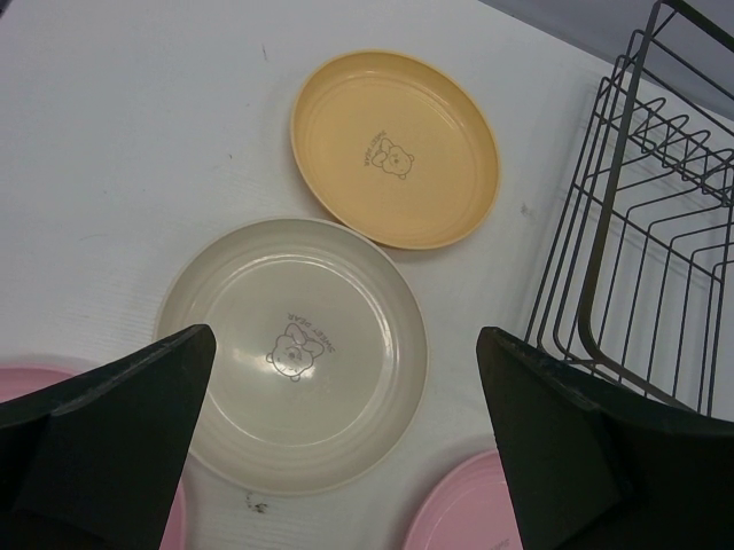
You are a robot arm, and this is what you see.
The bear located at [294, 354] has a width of 3.3 cm.
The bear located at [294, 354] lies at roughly 33.5 cm from the camera.
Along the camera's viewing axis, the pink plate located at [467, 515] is 34.1 cm out.
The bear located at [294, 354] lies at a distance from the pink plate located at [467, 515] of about 18.1 cm.
